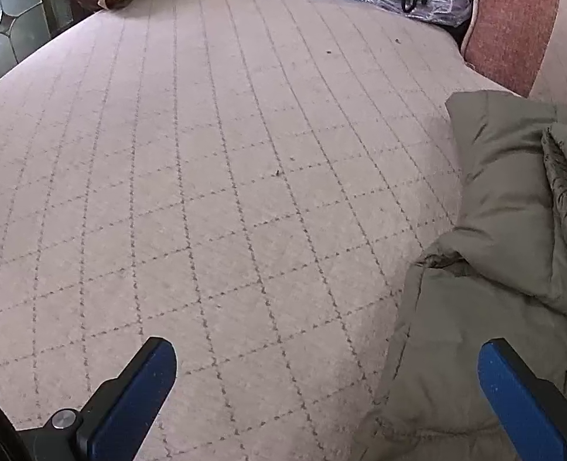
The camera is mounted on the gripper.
### Point to a pink quilted bed cover. Write "can't see it" for anything that's not in the picture.
212,138

